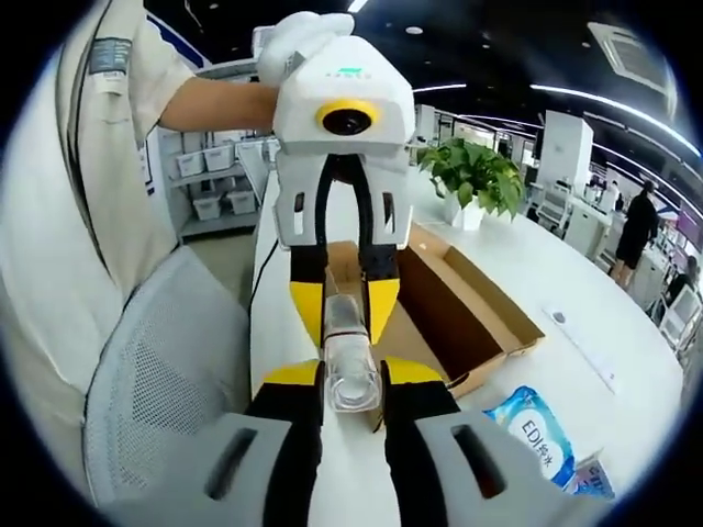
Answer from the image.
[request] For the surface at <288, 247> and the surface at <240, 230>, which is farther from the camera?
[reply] The surface at <240, 230>.
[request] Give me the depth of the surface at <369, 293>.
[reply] About 14.3 cm.
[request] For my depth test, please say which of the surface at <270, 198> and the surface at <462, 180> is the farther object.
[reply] The surface at <270, 198>.
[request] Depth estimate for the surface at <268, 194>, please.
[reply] About 96.4 cm.
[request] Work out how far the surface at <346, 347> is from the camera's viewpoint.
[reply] About 12.2 cm.
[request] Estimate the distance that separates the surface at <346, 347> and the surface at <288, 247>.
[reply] About 6.9 cm.
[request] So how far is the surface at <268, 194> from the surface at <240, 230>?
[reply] About 173.8 cm.
